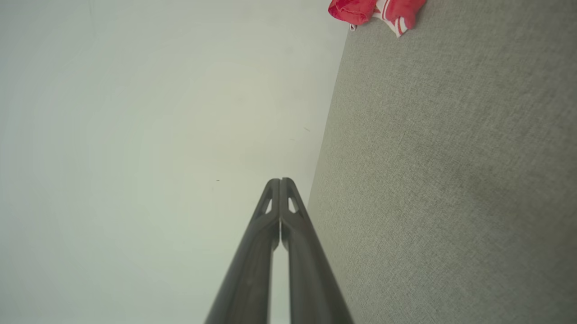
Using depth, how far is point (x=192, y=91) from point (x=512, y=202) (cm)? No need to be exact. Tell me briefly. roughly 61cm
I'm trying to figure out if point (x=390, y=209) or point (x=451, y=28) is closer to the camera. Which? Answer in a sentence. It looks like point (x=451, y=28) is nearer.
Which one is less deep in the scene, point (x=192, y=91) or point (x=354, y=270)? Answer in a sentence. The closer one is point (x=354, y=270).
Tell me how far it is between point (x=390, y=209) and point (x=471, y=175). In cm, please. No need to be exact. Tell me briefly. Straight line: 8cm.
